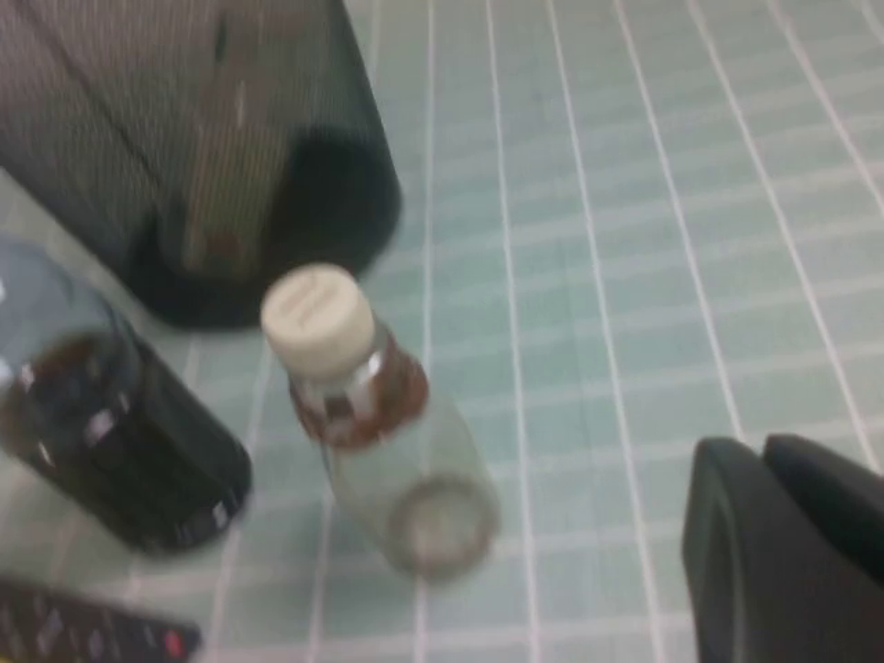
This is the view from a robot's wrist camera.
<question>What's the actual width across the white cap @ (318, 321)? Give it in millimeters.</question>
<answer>32 mm</answer>
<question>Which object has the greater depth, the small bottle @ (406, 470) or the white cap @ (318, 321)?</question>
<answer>The small bottle</answer>
